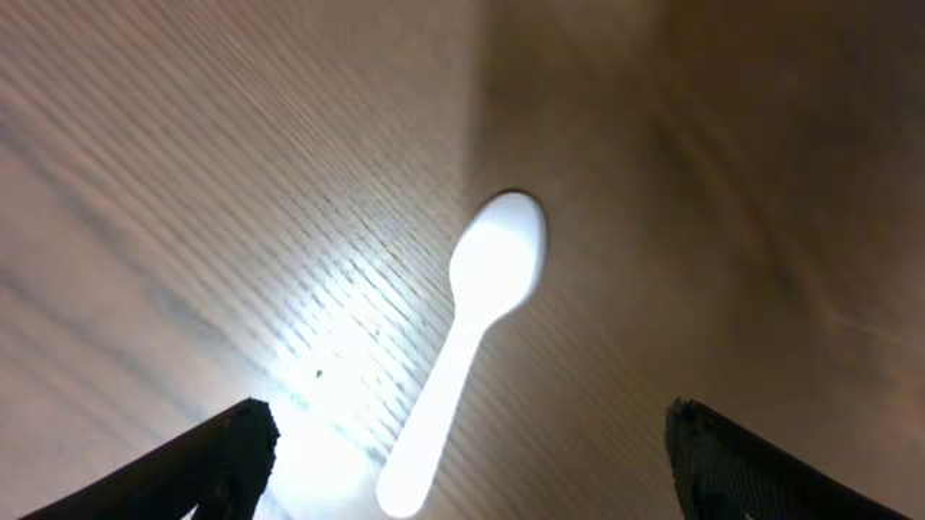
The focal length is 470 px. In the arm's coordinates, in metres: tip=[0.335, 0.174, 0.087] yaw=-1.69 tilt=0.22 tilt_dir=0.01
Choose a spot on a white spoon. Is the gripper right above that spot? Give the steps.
White spoon: at (496, 262)
Spot straight below the gripper: (471, 286)
Offset right in the picture: about 0.010 m
Offset up in the picture: about 0.010 m
Picture right, in the arm's axes = (cos(yaw), sin(yaw)) = (cos(-1.69), sin(-1.69)) = (-0.119, -0.993)
Picture up, in the arm's axes = (-sin(yaw), cos(yaw)) = (0.993, -0.119)
Move = offset right * picture right + offset up * picture up = 0.010 * (-0.119, -0.993) + 0.010 * (0.993, -0.119) = (0.009, -0.011) m
New position = tip + move = (0.335, 0.174) + (0.009, -0.011) = (0.344, 0.163) m
Distance to move = sqrt(0.009^2 + (-0.011)^2) = 0.014 m
Lined up (within 0.02 m)? 0.014 < 0.02, so yes
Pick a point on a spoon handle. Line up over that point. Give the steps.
Spoon handle: at (406, 477)
Spot straight below the gripper: (471, 286)
Offset right in the picture: about -0.029 m
Offset up in the picture: about -0.094 m
Picture right, in the arm's axes = (cos(yaw), sin(yaw)) = (cos(-1.69), sin(-1.69)) = (-0.119, -0.993)
Picture up, in the arm's axes = (-sin(yaw), cos(yaw)) = (0.993, -0.119)
Move = offset right * picture right + offset up * picture up = -0.029 * (-0.119, -0.993) + (-0.094) * (0.993, -0.119) = (-0.090, 0.040) m
New position = tip + move = (0.335, 0.174) + (-0.090, 0.040) = (0.245, 0.214) m
Distance to move = sqrt((-0.090)^2 + 0.040^2) = 0.098 m
Lined up already (within 0.02 m)? 0.098 >= 0.02, so no
